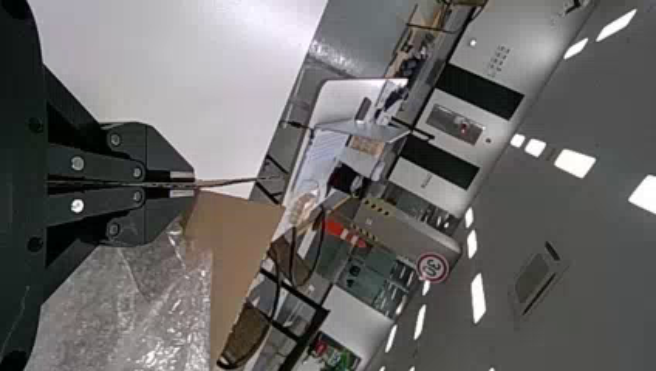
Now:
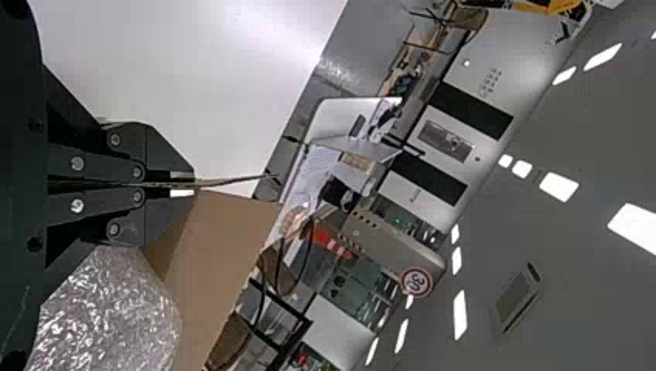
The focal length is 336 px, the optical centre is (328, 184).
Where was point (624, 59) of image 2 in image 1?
[638, 27]
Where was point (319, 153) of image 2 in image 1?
[325, 138]
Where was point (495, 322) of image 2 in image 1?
[514, 304]
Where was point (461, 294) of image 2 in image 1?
[479, 278]
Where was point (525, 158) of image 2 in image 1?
[538, 136]
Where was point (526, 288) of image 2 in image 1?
[546, 269]
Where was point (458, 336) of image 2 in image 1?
[477, 320]
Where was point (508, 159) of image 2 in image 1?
[520, 139]
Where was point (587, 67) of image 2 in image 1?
[599, 37]
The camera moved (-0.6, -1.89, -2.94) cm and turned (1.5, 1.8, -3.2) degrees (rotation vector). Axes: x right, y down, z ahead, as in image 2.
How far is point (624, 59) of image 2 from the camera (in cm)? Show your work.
In image 1: (638, 27)
Lens distortion: small
With the camera's turn undone = (638, 27) rotated by (-1.5, -1.8, 3.2) degrees = (623, 58)
Shift in x = 623 - 624 = -1 px, too small to triangulate
Depth: about 515.7 cm
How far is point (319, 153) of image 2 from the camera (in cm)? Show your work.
In image 1: (325, 138)
Lens distortion: small
With the camera's turn undone = (325, 138) rotated by (-1.5, -1.8, 3.2) degrees = (317, 147)
Shift in y = 147 - 153 = -6 px, too small to triangulate
Depth: about 117.1 cm
